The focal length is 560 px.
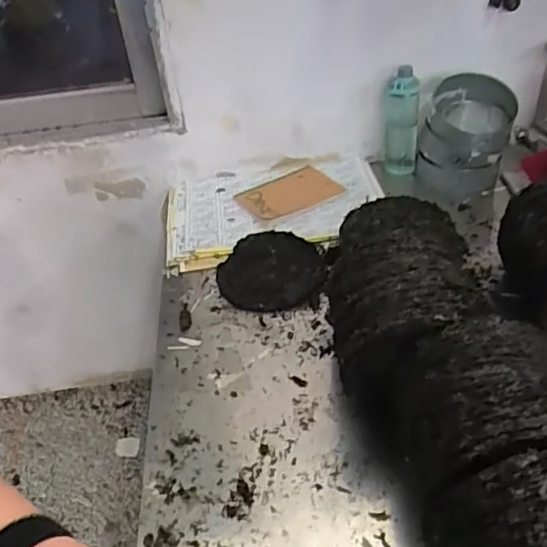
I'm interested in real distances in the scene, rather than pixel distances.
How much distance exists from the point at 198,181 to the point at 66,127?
11.92 inches

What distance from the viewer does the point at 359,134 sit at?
130.1 centimetres

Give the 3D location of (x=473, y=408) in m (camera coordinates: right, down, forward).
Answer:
(0.196, 0.132, 0.547)

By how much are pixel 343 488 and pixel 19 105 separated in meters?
1.03

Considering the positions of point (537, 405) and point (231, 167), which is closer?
point (537, 405)

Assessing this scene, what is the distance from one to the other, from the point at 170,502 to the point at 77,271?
779 millimetres

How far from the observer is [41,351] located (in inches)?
59.96

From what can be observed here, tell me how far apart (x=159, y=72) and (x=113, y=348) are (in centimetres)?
77.3

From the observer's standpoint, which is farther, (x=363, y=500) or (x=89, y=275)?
(x=89, y=275)

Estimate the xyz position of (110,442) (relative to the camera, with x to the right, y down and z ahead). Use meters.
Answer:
(-0.448, 0.465, 1.537)

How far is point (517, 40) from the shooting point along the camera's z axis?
1.24 metres

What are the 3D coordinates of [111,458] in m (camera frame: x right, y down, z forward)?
(-0.435, 0.496, 1.499)

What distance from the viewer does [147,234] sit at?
52.34 inches

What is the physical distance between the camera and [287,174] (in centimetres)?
129.1

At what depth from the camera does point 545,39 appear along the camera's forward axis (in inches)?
48.90

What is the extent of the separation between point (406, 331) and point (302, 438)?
0.741 feet

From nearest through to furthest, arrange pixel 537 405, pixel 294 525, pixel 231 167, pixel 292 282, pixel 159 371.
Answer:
pixel 537 405 → pixel 294 525 → pixel 159 371 → pixel 292 282 → pixel 231 167

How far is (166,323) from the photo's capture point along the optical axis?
95.5 cm

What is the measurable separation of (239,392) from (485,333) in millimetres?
381

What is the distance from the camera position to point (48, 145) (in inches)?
47.01

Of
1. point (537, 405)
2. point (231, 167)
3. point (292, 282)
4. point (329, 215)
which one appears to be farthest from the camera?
point (231, 167)

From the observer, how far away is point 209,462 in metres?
0.74

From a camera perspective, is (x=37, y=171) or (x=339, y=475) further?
(x=37, y=171)
